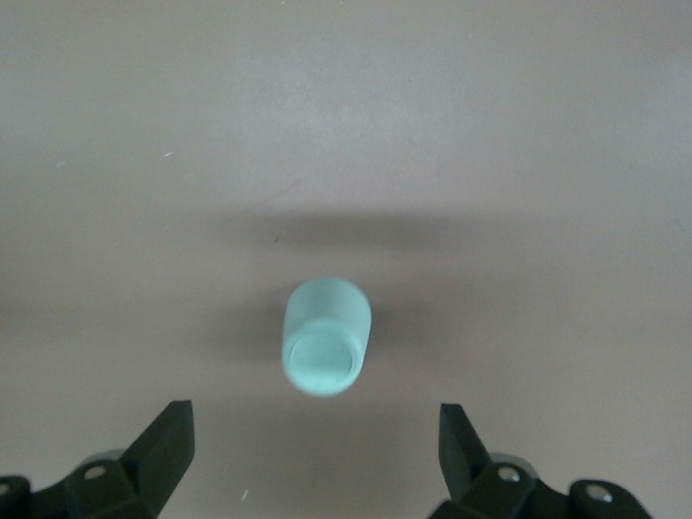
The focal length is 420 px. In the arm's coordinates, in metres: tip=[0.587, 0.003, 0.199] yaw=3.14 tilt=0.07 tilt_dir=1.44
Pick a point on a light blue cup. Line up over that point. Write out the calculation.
Light blue cup: pixel (328, 319)
Spot straight below the gripper: (334, 301)
Error right in the picture ≈ -0.003 m
Error up in the picture ≈ -0.005 m
Picture right, in the arm's axes = (cos(yaw), sin(yaw)) = (cos(3.14), sin(3.14)) = (-1.000, 0.002)
Picture up, in the arm's axes = (-sin(yaw), cos(yaw)) = (-0.002, -1.000)
Move = error right × picture right + error up × picture up = -0.003 × (-1.000, 0.002) + (-0.005) × (-0.002, -1.000) = (0.003, 0.005) m
Goal = tip + move = (0.587, 0.003) + (0.003, 0.005) = (0.590, 0.008) m
Length of the move = √(0.003² + 0.005²) = 0.006 m
Already lined up (within 0.02 m)? 0.006 < 0.02, so yes
